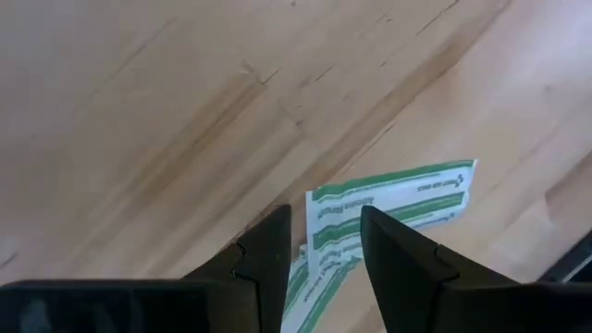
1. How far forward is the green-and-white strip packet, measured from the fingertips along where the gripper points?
Around 0.8 inches to go.
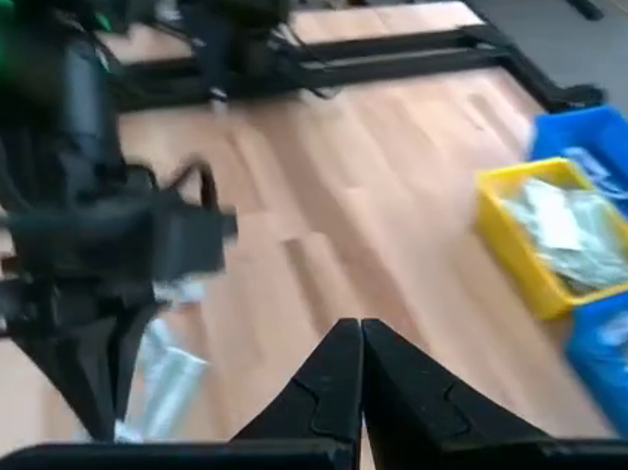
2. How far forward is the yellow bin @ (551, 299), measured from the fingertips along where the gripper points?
Around 10.7 inches to go.
